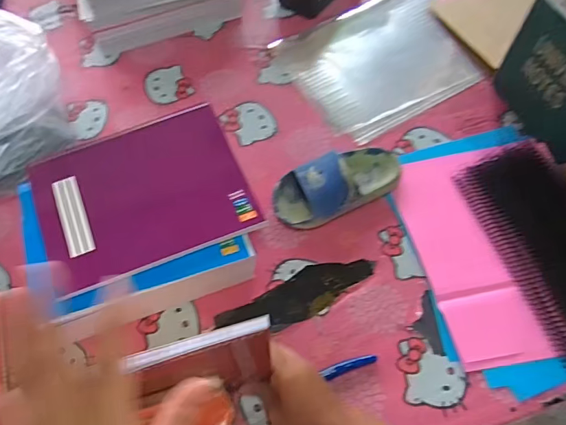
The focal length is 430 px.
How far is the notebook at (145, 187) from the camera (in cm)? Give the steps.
Edges: (40, 232), (238, 162)
Physical size across the line of sight ~ 25.6 cm
Size in the image = sqrt((238 - 40)**2 + (232 - 162)**2) = 210 px
Depth = focal length * physical size / size in the image = 430 * 25.6 / 210 = 52.4 cm
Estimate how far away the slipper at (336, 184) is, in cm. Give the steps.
Edges: (274, 213), (396, 155)
Physical size across the line of sight ~ 17.6 cm
Size in the image = sqrt((396 - 274)**2 + (213 - 155)**2) = 135 px
Depth = focal length * physical size / size in the image = 430 * 17.6 / 135 = 56.1 cm
